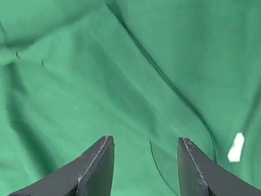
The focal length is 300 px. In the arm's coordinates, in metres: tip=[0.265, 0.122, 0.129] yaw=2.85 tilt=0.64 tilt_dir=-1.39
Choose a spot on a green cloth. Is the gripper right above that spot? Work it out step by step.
Green cloth: pixel (135, 39)
Spot straight below the gripper: (190, 89)
Error right in the picture ≈ -0.050 m
Error up in the picture ≈ 0.039 m
Picture right, in the arm's axes = (cos(yaw), sin(yaw)) = (cos(2.85), sin(2.85)) = (-0.958, 0.287)
Picture up, in the arm's axes = (-sin(yaw), cos(yaw)) = (-0.287, -0.958)
Move = error right × picture right + error up × picture up = -0.050 × (-0.958, 0.287) + 0.039 × (-0.287, -0.958) = (0.037, -0.052) m
New position = tip + move = (0.265, 0.122) + (0.037, -0.052) = (0.302, 0.070) m
Distance to move = √(0.037² + (-0.052)²) = 0.064 m
Lined up (within 0.02 m)? 0.064 ≥ 0.02, so no
